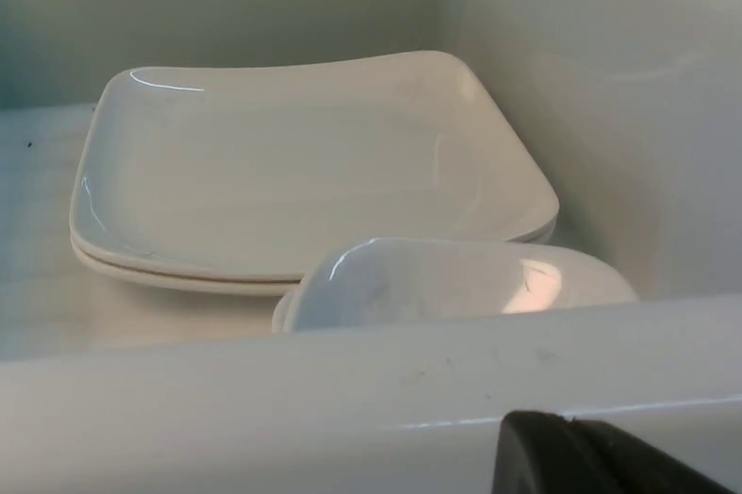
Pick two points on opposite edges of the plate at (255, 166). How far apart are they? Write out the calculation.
Actual size ≈ 23.9 cm
Opposite edges: (75, 183), (530, 156)
Apparent size = √((530 - 75)² + (183 - 156)²) = 456 px
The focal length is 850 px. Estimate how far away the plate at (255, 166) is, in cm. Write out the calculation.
Depth = focal length · actual size / apparent size = 850 · 23.9 / 456 = 44.6 cm
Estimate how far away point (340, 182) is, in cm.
46.9
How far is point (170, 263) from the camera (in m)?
0.376
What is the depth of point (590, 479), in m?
0.097
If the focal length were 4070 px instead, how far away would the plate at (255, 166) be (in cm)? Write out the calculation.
Depth = focal length · actual size / apparent size = 4070 · 23.9 / 456 = 213.3 cm
